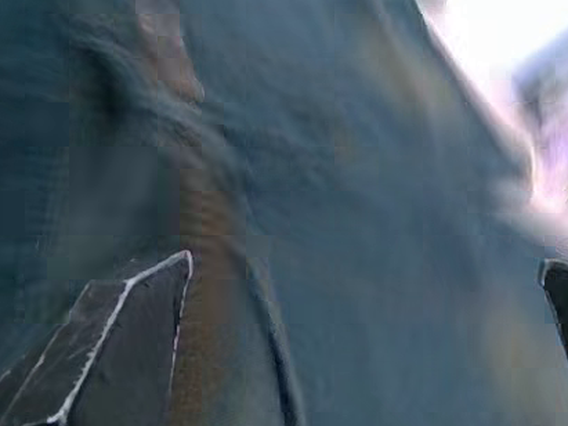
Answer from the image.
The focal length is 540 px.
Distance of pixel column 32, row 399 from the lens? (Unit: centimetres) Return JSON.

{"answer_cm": 6.2}

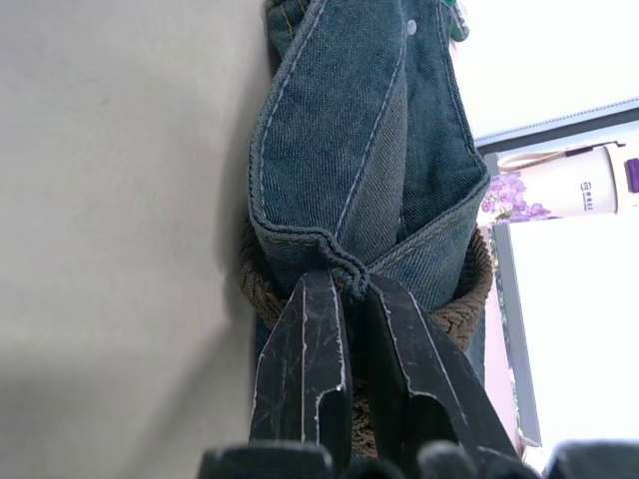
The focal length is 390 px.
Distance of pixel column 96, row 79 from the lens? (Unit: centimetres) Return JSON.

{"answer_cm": 8.5}

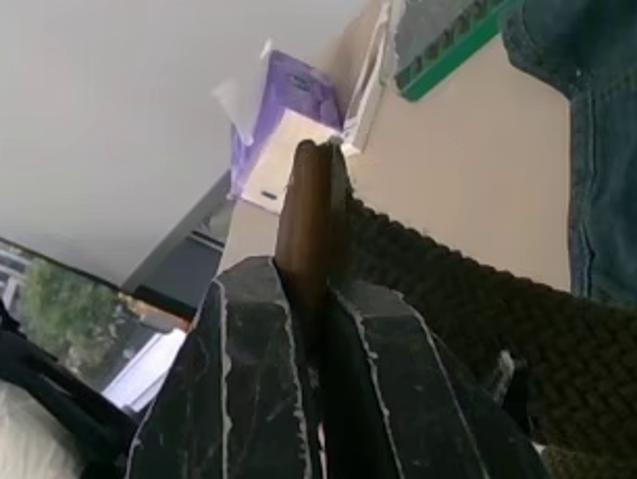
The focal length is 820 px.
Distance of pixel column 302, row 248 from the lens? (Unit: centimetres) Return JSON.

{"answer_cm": 9.0}

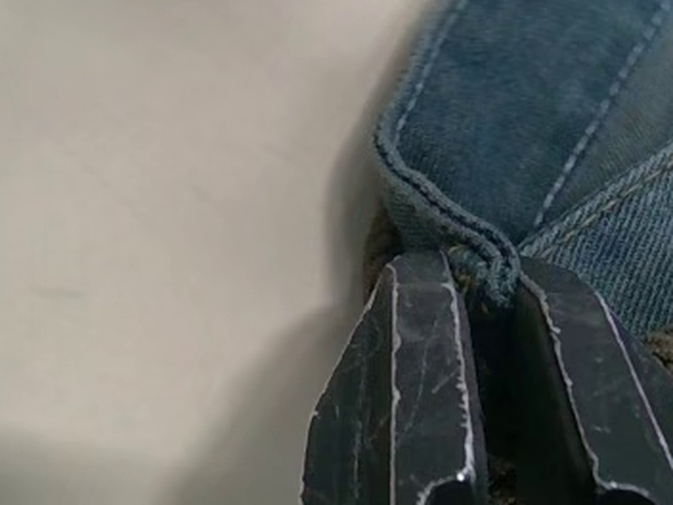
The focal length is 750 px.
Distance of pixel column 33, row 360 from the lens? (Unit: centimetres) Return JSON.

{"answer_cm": 8.7}

